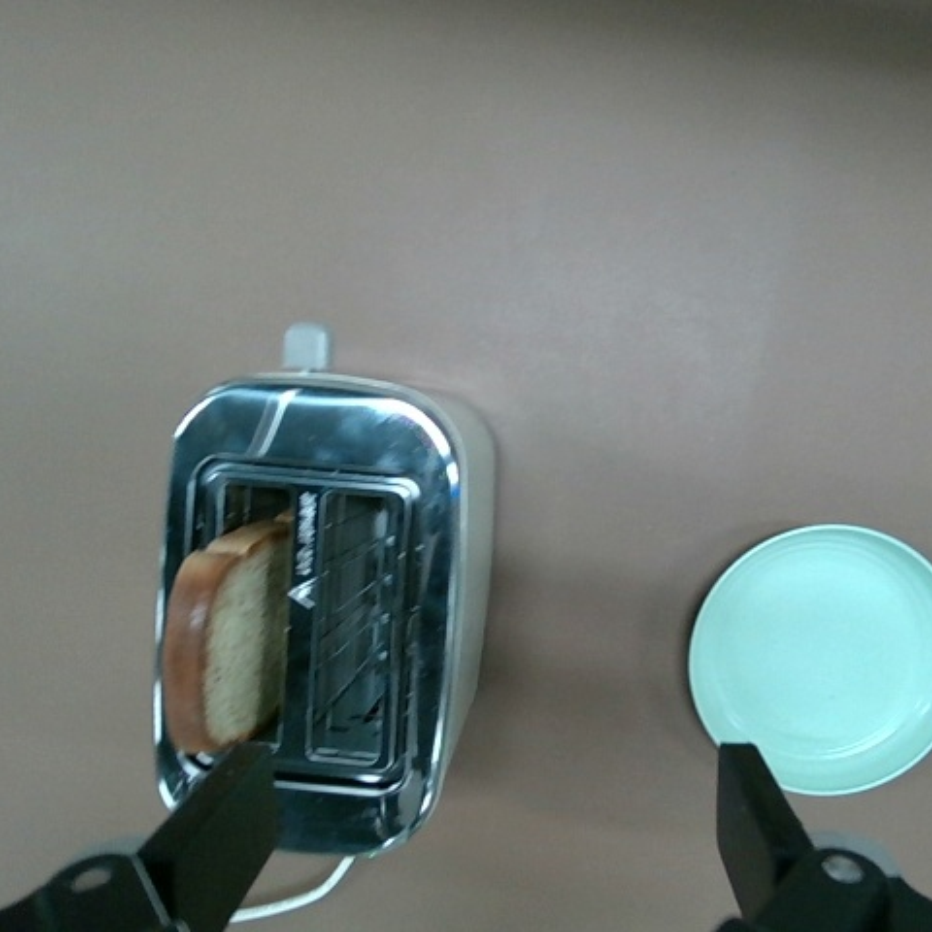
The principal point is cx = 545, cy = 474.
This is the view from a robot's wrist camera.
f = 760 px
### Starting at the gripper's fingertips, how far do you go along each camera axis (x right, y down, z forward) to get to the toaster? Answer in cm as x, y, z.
(-7.4, -6.4, 20.7)

